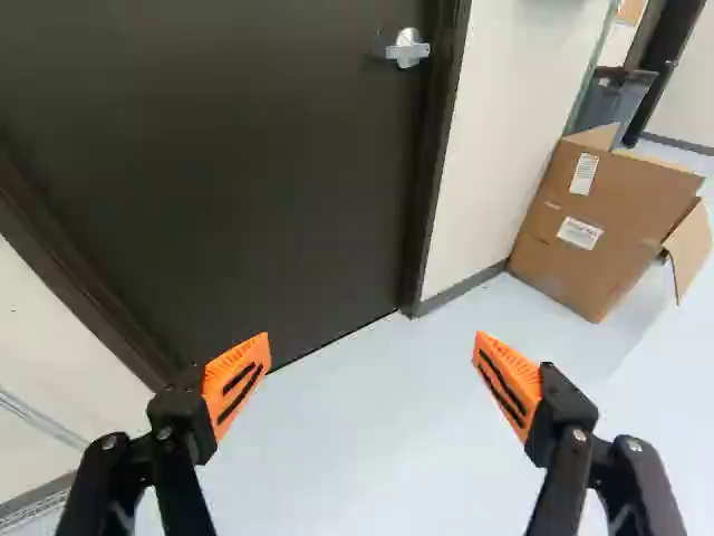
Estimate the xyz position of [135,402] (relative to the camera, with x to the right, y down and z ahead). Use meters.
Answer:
(-0.659, 0.351, 0.745)

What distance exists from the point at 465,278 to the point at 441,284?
183 millimetres

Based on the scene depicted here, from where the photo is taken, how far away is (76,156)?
462 millimetres

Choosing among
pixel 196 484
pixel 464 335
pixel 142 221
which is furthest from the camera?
pixel 464 335

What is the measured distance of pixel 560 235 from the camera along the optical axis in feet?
4.076

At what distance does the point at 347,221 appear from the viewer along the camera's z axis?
863 mm

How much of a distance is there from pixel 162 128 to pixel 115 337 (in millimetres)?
497

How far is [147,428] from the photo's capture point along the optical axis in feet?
2.634

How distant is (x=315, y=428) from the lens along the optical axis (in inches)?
35.67

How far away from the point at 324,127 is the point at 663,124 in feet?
17.838

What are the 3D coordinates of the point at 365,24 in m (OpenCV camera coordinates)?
(-0.005, -0.567, 0.585)

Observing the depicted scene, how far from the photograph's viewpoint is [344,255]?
3.127 ft

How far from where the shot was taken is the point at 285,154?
2.131ft

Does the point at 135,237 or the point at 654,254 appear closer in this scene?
the point at 135,237

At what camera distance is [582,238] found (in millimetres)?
1171

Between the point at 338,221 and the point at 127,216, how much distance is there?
0.508m

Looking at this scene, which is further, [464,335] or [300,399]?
[464,335]
